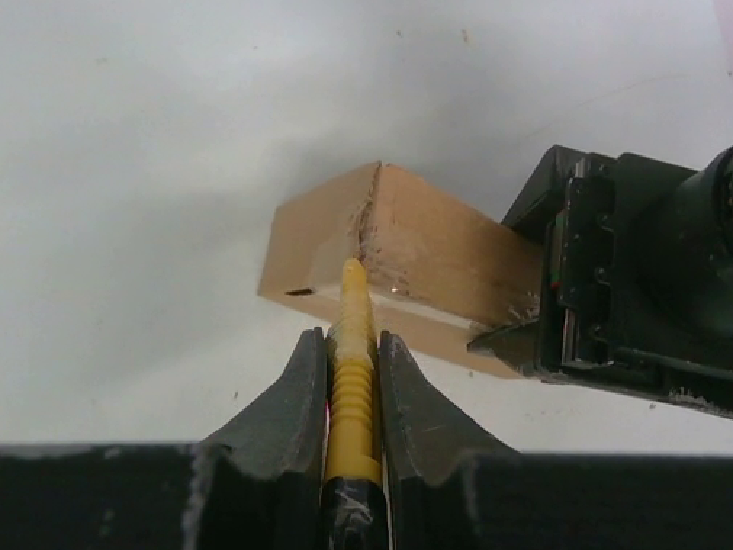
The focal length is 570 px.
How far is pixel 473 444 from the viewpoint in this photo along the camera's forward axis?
77 millimetres

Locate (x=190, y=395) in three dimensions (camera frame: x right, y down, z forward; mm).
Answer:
(-83, 57, 268)

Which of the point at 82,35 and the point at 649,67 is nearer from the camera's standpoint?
the point at 82,35

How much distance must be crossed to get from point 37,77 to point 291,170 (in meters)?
0.125

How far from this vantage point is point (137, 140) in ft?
0.877

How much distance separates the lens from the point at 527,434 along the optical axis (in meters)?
0.379

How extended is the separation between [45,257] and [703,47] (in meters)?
0.601

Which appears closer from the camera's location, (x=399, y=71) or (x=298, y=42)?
(x=298, y=42)

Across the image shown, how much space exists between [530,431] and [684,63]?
1.276ft

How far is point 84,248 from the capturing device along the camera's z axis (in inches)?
9.87

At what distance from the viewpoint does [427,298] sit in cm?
22.4

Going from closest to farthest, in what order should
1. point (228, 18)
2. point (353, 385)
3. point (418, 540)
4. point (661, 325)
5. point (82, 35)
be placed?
1. point (418, 540)
2. point (353, 385)
3. point (661, 325)
4. point (82, 35)
5. point (228, 18)

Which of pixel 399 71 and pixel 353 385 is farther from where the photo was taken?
pixel 399 71

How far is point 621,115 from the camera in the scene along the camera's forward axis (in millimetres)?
471

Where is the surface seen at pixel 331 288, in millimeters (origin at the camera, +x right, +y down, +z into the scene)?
(-14, 5, 221)

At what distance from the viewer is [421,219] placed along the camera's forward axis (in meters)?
0.226

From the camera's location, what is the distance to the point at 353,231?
21.6 centimetres

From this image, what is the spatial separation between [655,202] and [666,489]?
7.74 inches

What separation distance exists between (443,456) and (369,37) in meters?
0.320

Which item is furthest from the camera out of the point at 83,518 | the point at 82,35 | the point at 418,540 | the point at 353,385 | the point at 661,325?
the point at 82,35

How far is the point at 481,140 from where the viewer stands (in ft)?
1.260

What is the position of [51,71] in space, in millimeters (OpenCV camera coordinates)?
(-141, -91, 251)

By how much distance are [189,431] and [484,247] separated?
160 mm
